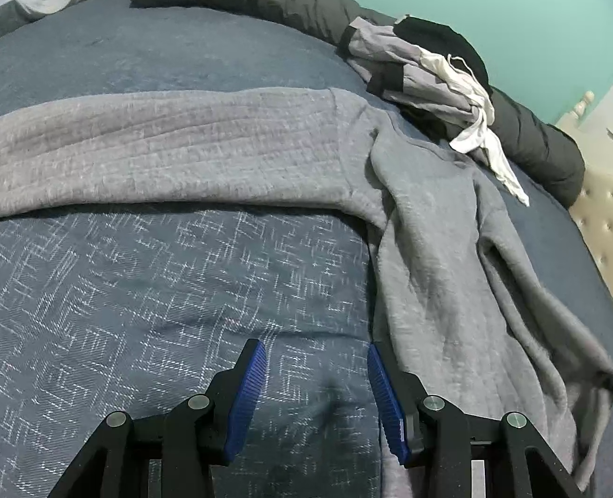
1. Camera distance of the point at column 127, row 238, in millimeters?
160 millimeters.
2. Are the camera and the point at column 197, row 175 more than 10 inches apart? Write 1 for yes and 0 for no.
0
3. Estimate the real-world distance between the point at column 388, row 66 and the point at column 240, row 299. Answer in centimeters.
60.3 centimeters.
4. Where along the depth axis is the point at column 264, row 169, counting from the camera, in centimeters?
22.8 centimeters.
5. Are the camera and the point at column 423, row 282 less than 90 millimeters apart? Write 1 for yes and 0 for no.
0
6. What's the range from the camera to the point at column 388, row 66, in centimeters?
52.9 centimeters.
